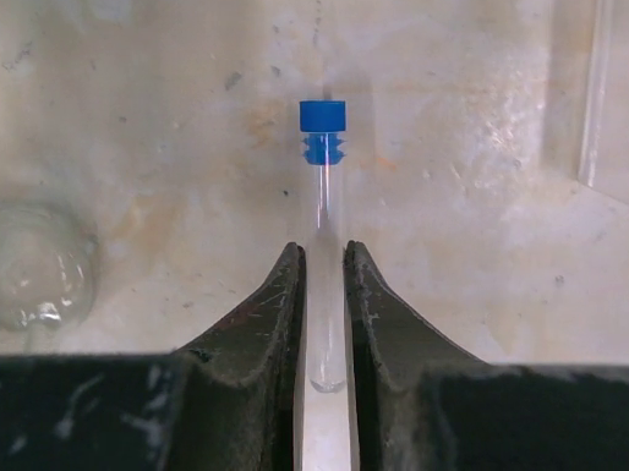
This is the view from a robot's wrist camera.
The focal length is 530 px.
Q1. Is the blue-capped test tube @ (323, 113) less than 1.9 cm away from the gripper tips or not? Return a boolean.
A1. False

